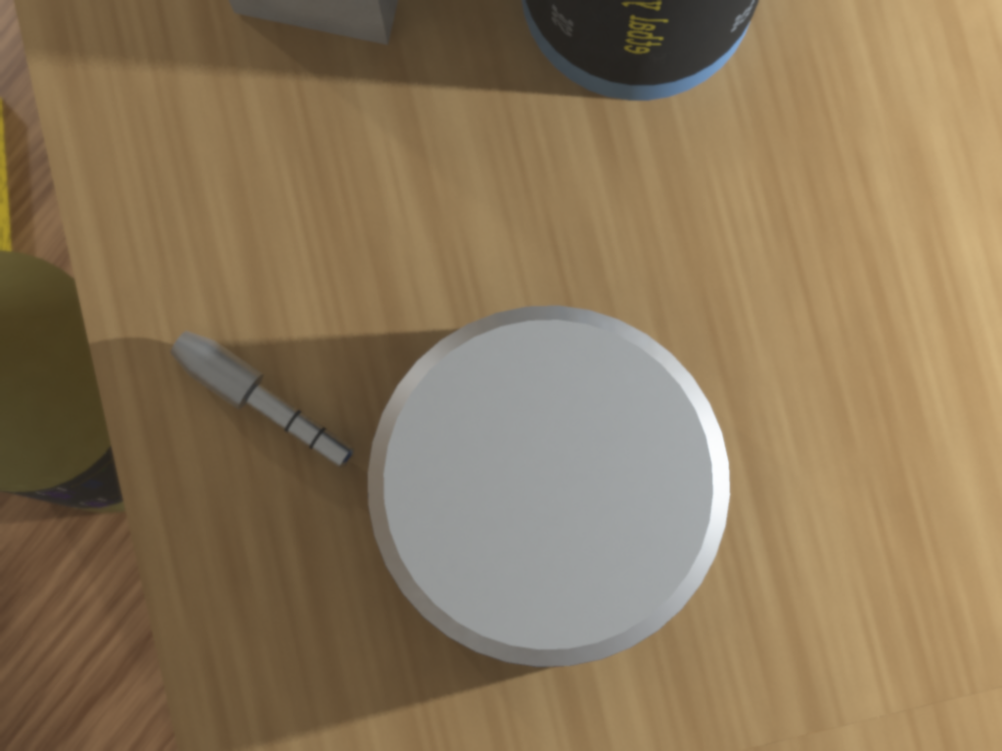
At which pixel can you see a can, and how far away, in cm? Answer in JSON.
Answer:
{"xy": [548, 486], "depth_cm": 46.5}

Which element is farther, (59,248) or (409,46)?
(59,248)

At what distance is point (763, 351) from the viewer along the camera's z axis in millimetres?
503

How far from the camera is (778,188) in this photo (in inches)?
20.00

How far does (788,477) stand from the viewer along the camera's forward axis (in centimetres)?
50.0

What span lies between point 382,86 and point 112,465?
9.32 inches

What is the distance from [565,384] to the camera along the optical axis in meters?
0.467

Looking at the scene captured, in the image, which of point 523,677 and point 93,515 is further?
point 93,515

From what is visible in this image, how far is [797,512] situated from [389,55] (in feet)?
0.512

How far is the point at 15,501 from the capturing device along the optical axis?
0.819 meters

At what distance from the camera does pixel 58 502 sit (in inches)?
28.82

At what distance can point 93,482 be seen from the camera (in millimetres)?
699

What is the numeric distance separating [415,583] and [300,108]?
13.0cm

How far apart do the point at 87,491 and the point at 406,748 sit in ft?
0.846

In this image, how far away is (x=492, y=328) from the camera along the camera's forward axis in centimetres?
46.9

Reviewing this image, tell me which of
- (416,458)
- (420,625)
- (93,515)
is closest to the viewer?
(416,458)

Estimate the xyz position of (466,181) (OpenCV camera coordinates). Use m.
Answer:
(-0.009, -0.049, 0.509)

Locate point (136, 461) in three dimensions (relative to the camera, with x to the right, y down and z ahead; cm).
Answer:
(-9.1, 2.1, 50.1)
